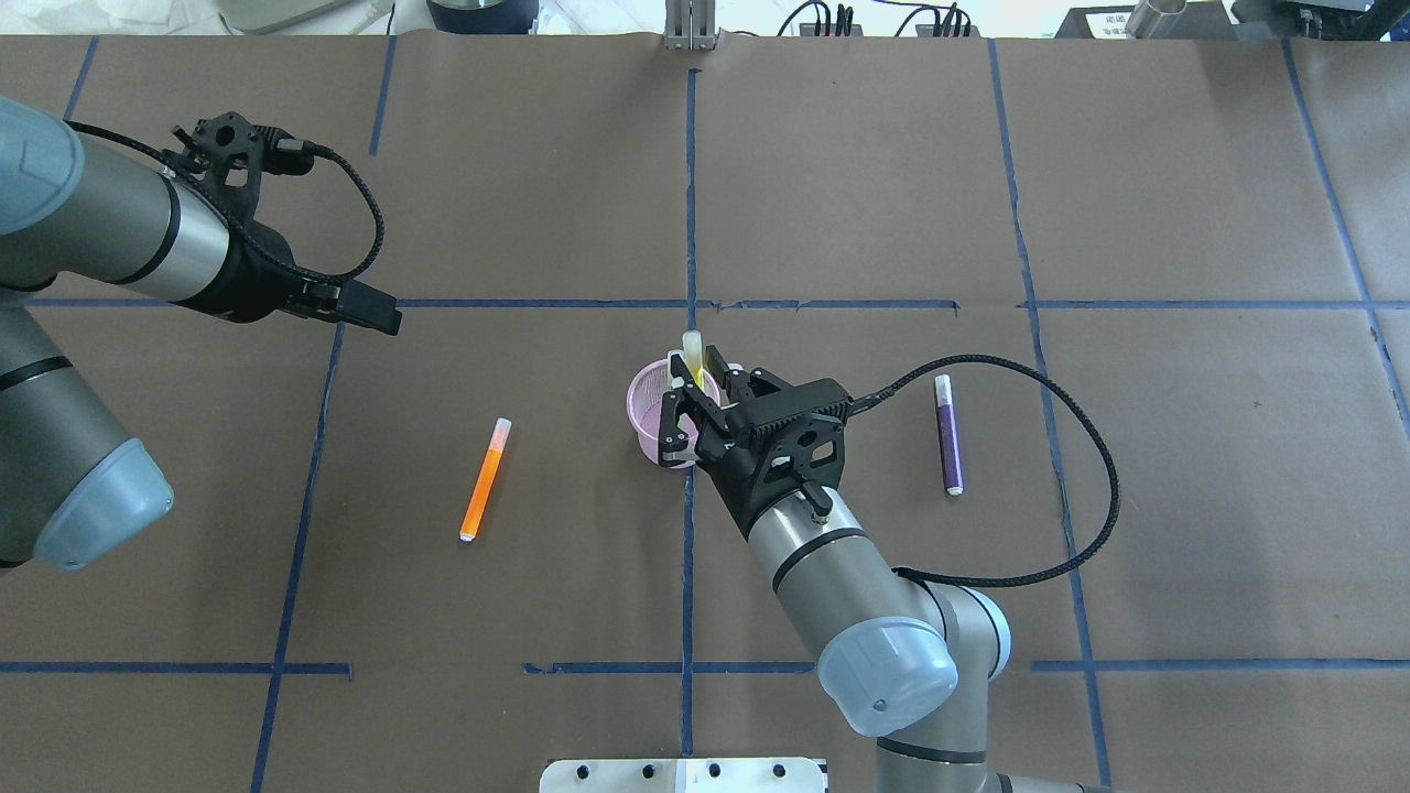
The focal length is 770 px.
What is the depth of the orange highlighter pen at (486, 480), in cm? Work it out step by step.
Real span ≈ 13.8 cm
Opposite edges: (465, 542), (506, 417)
Span in pixels = √((506 - 465)² + (542 - 417)²) = 132 px
Depth = focal length × real span / span in pixels = 770 × 13.8 / 132 = 80.5 cm
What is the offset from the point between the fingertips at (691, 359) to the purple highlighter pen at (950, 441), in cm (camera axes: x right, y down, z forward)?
27.7, 8.1, 15.4
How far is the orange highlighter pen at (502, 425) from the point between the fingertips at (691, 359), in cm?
26.9
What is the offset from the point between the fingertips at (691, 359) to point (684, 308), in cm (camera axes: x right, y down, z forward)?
-1.2, -6.9, 21.5
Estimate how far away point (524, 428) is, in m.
0.843
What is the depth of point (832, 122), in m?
0.990
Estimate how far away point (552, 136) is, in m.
0.981
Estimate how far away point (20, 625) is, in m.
0.759
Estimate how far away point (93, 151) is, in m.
0.418
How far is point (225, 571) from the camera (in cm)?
78.6
